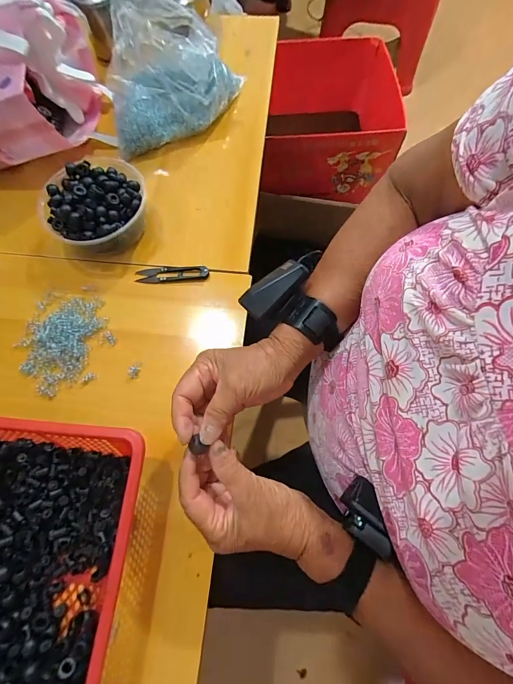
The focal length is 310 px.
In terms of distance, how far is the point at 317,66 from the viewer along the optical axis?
89.1 cm

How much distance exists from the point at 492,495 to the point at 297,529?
151mm

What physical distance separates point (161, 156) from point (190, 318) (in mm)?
312

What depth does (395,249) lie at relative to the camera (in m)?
0.245

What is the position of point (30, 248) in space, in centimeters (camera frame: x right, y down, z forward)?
(-33.4, -13.8, 46.1)

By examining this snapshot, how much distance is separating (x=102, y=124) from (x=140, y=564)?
25.70 inches

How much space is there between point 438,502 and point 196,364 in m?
0.212

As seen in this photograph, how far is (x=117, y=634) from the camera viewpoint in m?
0.313

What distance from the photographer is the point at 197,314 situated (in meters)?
0.422

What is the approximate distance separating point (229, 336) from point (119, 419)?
0.554 ft

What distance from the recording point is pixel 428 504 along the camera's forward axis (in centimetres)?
18.9

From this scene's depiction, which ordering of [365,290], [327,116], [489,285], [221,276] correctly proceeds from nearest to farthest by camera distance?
[489,285] < [365,290] < [221,276] < [327,116]

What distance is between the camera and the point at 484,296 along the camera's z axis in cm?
17.4

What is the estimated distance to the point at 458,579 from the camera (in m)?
0.174

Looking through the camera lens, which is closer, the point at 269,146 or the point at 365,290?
the point at 365,290

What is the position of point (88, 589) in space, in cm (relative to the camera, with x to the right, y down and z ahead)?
(-17.4, 25.6, 32.3)

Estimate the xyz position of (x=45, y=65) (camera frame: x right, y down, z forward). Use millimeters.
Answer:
(-322, -421, 475)

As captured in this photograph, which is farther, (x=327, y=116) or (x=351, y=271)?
(x=327, y=116)

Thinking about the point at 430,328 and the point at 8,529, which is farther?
the point at 8,529

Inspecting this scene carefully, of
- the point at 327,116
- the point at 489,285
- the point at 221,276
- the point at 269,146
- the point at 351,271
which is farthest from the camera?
the point at 327,116

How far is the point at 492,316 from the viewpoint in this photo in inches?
6.68

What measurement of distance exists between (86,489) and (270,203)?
2.920 feet

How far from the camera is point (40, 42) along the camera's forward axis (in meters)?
0.457
